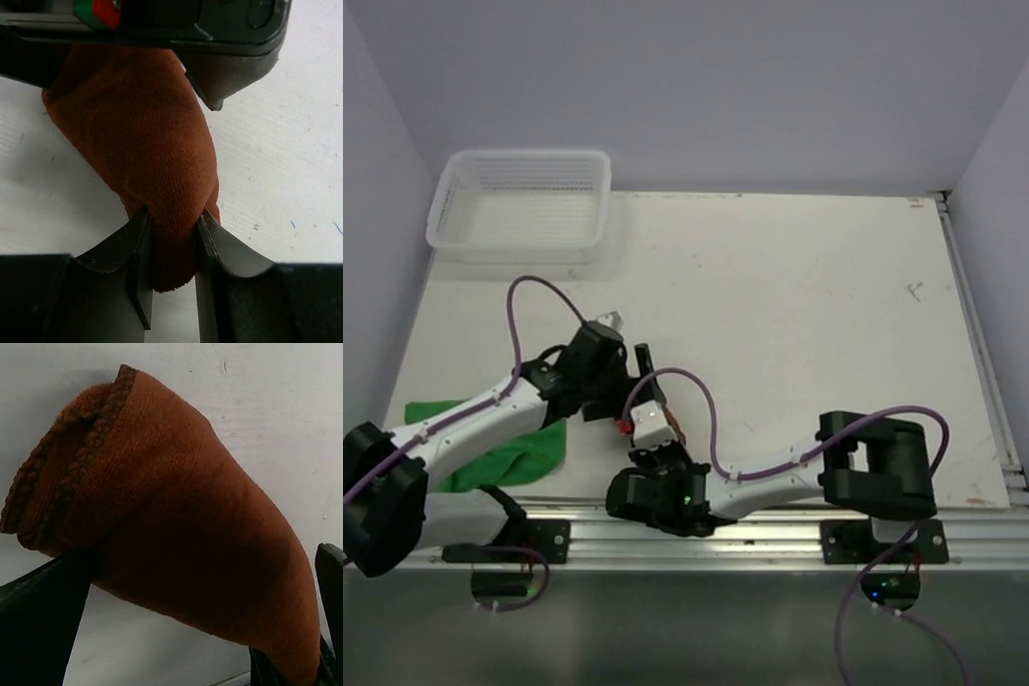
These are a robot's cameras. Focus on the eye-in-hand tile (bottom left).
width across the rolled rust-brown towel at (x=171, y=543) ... 0.063 meters
